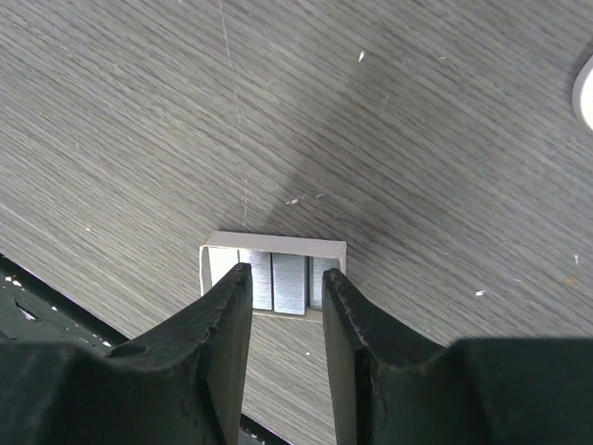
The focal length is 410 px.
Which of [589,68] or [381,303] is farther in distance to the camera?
[381,303]

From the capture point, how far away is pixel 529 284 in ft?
0.482

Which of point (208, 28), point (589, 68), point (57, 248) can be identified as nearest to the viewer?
point (589, 68)

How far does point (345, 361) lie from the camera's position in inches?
3.29

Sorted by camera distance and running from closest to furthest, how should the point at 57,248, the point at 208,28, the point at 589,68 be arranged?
the point at 589,68 < the point at 208,28 < the point at 57,248

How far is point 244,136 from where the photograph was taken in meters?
0.151

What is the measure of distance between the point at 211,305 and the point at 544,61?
117mm

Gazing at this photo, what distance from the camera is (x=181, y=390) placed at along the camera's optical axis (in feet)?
0.180

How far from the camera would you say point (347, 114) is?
5.48 inches

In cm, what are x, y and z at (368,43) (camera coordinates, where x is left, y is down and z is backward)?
(-2.3, -5.6, -12.9)

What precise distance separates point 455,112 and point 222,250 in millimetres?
95

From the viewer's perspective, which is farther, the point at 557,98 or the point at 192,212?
the point at 192,212

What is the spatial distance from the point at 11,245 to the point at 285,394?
155 mm

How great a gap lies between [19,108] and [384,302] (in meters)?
0.171

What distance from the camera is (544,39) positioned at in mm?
118

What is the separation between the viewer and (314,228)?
0.159 m

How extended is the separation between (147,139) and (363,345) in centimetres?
12.4

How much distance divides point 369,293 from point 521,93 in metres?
0.087

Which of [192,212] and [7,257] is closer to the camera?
[192,212]

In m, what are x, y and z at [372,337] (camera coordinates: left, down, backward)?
(-0.015, 0.023, -0.082)

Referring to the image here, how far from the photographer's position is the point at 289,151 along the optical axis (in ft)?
0.490

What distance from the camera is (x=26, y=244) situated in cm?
20.1

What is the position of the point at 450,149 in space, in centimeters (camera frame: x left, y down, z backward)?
(-5.1, -2.4, -13.6)
